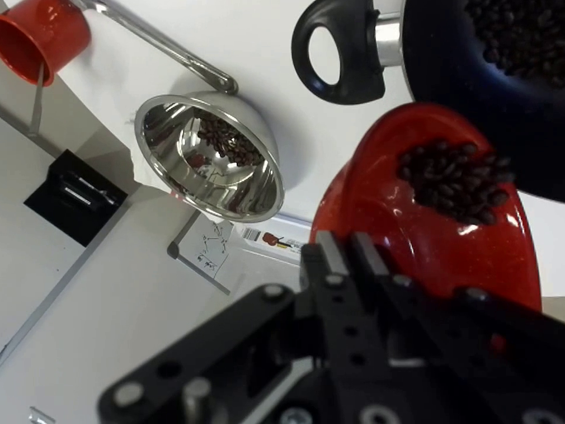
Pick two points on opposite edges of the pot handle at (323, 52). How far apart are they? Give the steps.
Real size ≈ 5.6 cm
Edge pixels: (292, 56), (376, 48)
Size in the image = √((376 − 292)² + (56 − 48)²) = 84 px
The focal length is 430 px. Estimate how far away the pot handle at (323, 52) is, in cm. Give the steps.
Distance = focal length × real size / size in the image = 430 × 5.6 / 84 = 28.7 cm
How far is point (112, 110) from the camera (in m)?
0.651
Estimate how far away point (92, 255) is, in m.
1.224
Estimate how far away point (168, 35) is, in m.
0.491
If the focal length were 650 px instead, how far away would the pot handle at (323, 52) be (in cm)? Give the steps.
Distance = focal length × real size / size in the image = 650 × 5.6 / 84 = 43.3 cm
